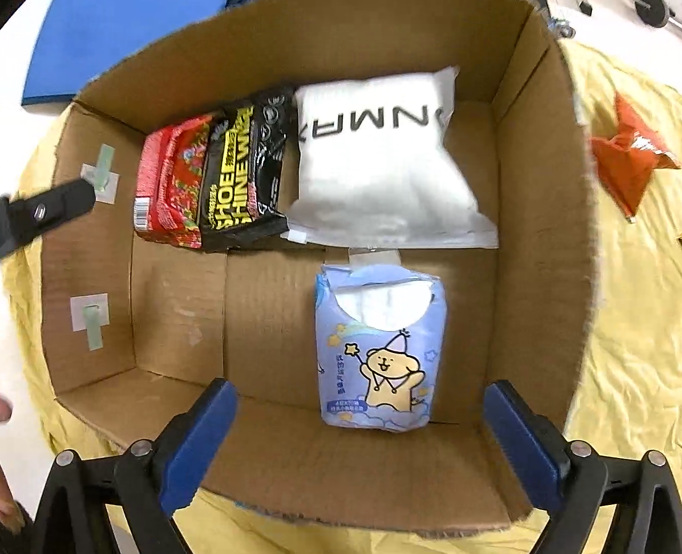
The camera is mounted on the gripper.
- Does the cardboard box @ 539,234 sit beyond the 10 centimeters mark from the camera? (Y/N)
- Y
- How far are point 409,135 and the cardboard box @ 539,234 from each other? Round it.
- From point 409,135 to the cardboard box @ 539,234 it is 8 centimeters.
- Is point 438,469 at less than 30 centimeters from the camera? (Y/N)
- Y
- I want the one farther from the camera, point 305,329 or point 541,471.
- Of point 305,329 and point 541,471, the one with the larger depth is point 305,329.
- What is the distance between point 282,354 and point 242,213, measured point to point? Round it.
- In the real scene, point 282,354 and point 242,213 are separated by 10 centimeters, point to point.
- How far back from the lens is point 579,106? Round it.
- Looking through the camera, point 579,106 is about 8 centimeters away.
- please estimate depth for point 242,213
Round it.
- Point 242,213 sits 20 centimeters from the camera.
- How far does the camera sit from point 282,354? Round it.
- The image puts point 282,354 at a depth of 22 centimeters.
